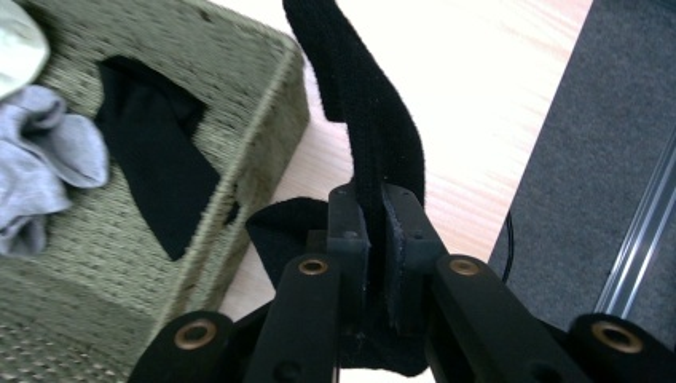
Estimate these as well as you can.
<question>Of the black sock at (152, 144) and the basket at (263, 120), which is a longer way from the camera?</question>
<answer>The black sock</answer>
